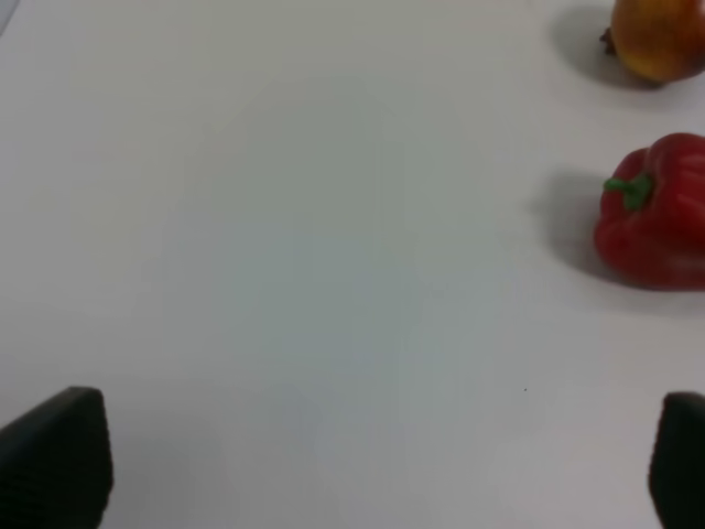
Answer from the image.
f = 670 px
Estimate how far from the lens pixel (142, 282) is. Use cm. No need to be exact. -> Around 34 cm.
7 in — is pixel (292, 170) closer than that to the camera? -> no
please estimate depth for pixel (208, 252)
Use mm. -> I'd estimate 350 mm.
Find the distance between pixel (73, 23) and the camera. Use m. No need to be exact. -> Around 0.42 m.
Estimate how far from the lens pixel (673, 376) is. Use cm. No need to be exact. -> About 34 cm.
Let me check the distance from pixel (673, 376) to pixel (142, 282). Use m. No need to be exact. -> They're about 0.27 m apart.
